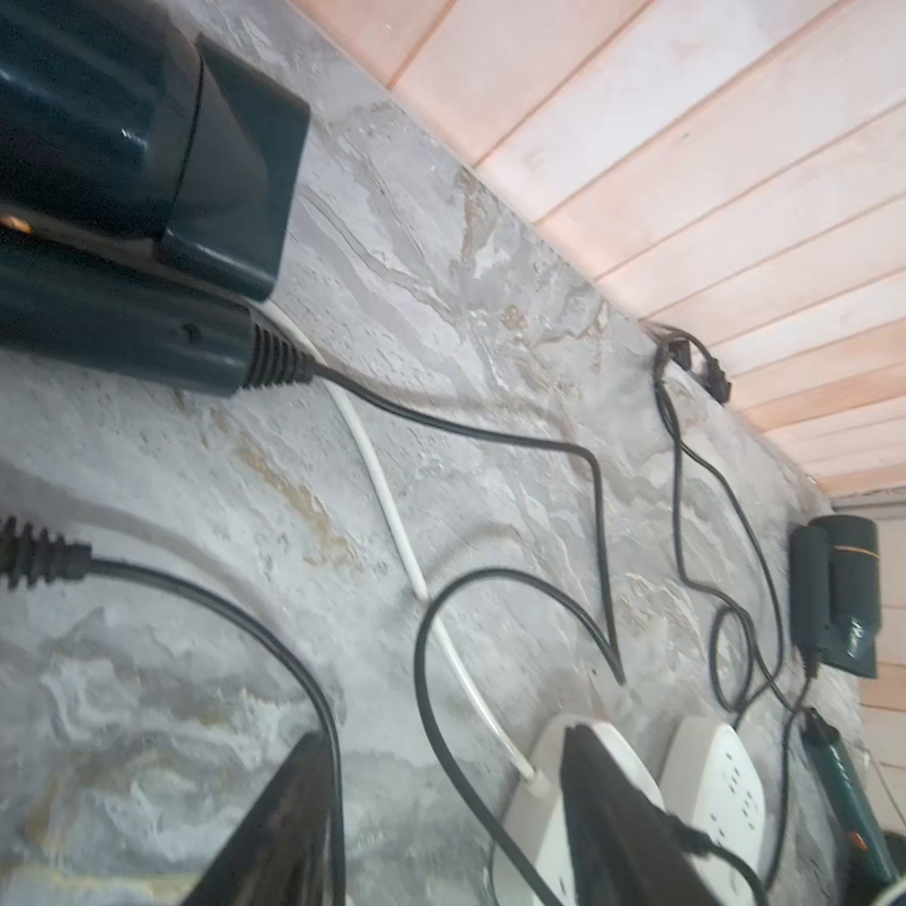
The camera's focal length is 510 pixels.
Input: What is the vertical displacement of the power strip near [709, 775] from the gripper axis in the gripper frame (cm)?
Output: Nudge it 22.7 centimetres down.
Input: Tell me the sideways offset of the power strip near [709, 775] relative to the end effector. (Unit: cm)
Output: I'd say 16.9 centimetres to the right.
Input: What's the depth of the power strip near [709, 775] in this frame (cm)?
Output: The camera is 32.6 centimetres from the power strip near [709, 775].
